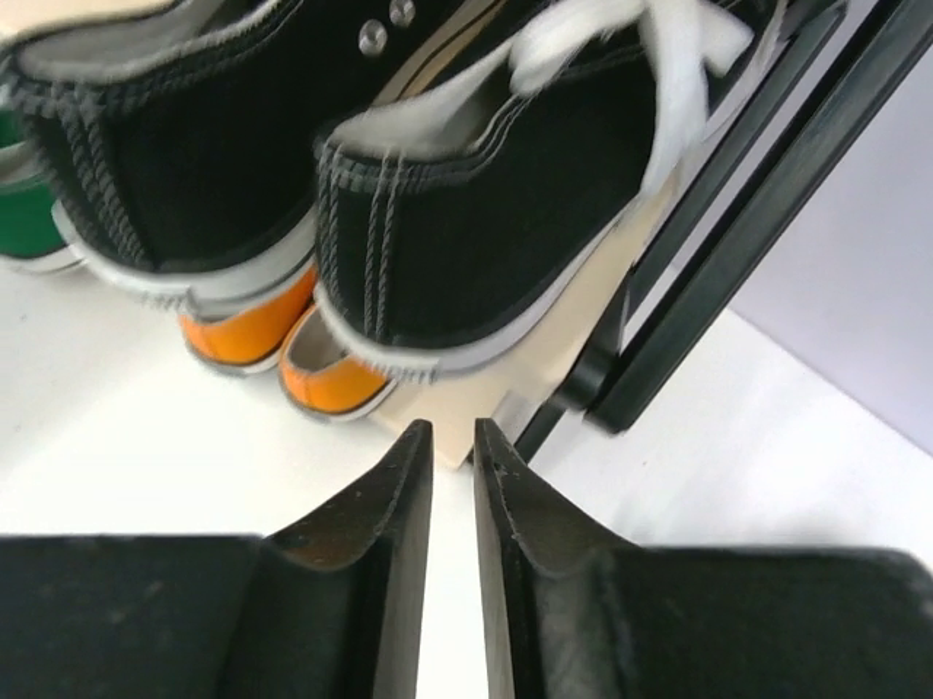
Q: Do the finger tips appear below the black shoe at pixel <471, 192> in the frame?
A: Yep
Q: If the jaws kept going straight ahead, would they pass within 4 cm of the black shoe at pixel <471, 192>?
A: Nope
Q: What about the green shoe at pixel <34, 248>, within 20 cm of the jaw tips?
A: Nope
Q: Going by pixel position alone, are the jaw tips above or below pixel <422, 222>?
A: Below
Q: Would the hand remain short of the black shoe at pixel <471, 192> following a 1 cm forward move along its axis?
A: Yep
